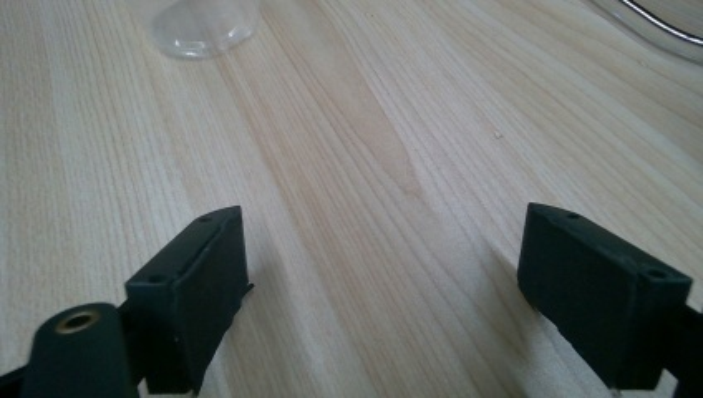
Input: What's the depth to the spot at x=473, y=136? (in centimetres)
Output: ~12.6 centimetres
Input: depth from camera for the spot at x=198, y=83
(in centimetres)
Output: ~13.9 centimetres
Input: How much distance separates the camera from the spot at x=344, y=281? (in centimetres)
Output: ~10.2 centimetres
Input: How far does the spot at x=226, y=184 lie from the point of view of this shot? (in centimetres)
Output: ~11.7 centimetres
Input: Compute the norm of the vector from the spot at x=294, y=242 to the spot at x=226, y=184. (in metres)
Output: ~0.031 metres
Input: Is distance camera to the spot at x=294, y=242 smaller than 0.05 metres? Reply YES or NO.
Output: NO
